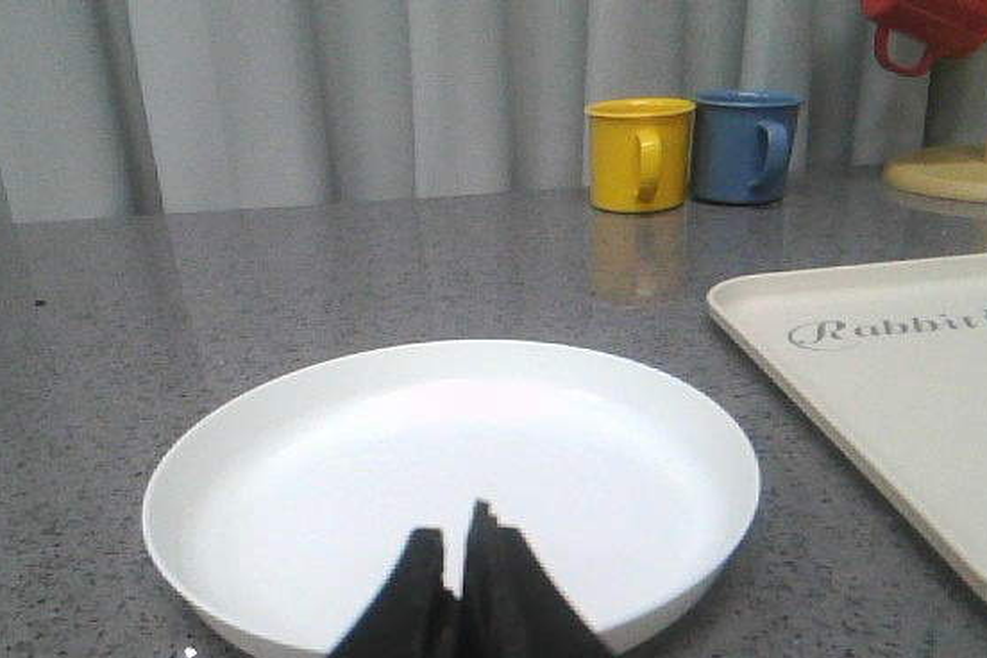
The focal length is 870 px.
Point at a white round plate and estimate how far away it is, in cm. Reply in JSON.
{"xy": [435, 485], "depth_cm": 29.6}
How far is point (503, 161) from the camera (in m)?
0.698
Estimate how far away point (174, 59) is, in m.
0.643
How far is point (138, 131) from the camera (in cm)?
68.3
